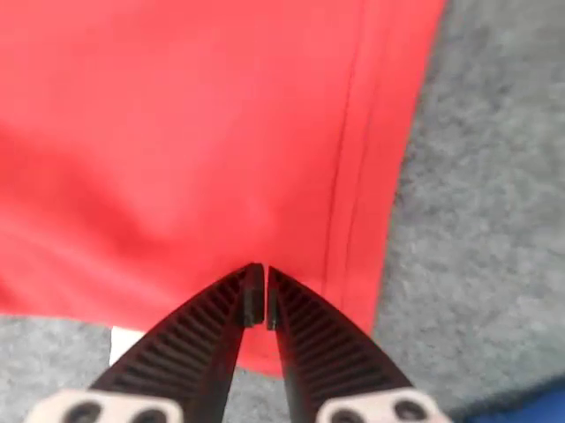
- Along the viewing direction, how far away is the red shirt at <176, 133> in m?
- roughly 0.118 m
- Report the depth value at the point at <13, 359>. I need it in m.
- roughly 0.171 m
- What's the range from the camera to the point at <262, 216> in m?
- roughly 0.126 m
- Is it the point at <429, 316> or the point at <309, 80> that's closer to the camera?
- the point at <309, 80>
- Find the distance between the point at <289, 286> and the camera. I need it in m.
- roughly 0.120 m
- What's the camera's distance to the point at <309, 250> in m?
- roughly 0.131 m
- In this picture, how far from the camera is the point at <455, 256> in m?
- roughly 0.135 m
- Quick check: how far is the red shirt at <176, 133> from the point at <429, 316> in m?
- roughly 0.110 m
